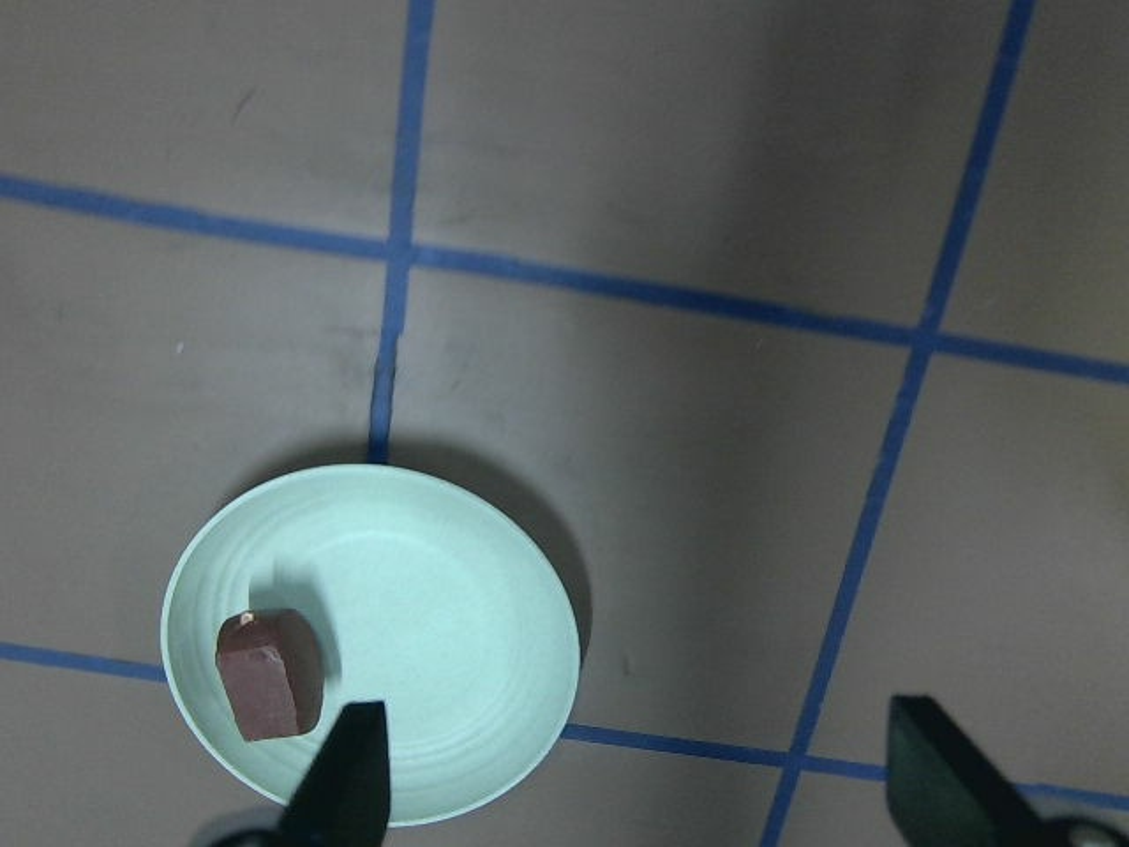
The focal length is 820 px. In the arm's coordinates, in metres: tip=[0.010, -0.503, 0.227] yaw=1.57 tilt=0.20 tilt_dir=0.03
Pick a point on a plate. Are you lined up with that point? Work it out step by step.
Plate: at (436, 609)
Spot straight below the gripper: (592, 403)
Error right in the picture: about -0.078 m
Error up in the picture: about -0.105 m
Picture right, in the arm's axes = (cos(yaw), sin(yaw)) = (cos(1.57), sin(1.57)) = (0.001, 1.000)
Picture up, in the arm's axes = (-sin(yaw), cos(yaw)) = (-1.000, 0.001)
Move = error right * picture right + error up * picture up = -0.078 * (0.001, 1.000) + (-0.105) * (-1.000, 0.001) = (0.105, -0.078) m
Goal = tip + move = (0.010, -0.503) + (0.105, -0.078) = (0.115, -0.581) m
Distance to move = sqrt(0.105^2 + (-0.078)^2) = 0.131 m
Lined up (within 0.02 m)? 0.131 >= 0.02, so no
